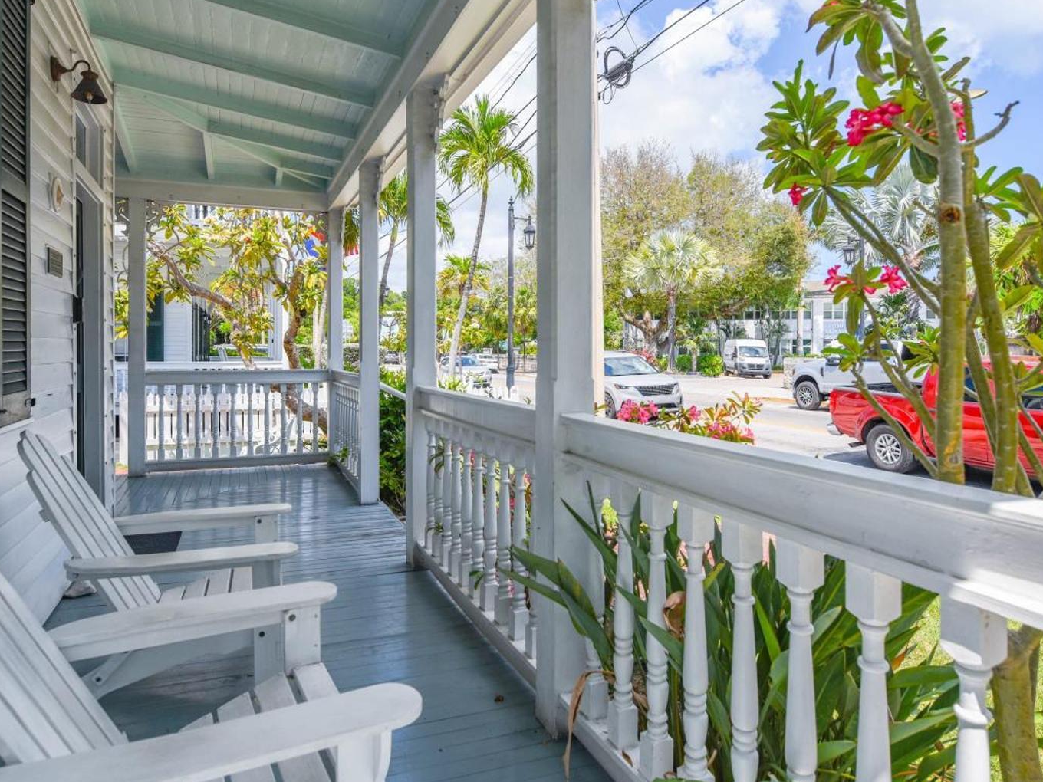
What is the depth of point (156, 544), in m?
4.54
